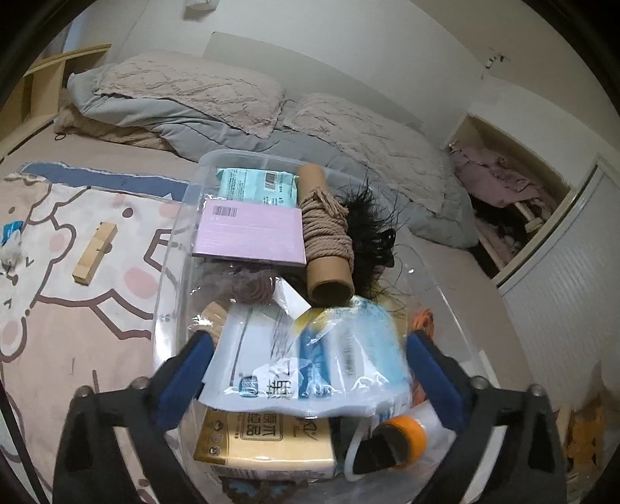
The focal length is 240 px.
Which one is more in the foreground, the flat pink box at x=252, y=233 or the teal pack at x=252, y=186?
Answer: The flat pink box
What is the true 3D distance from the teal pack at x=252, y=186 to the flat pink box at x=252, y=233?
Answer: 3.1 in
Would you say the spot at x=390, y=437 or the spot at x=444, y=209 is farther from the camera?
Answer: The spot at x=444, y=209
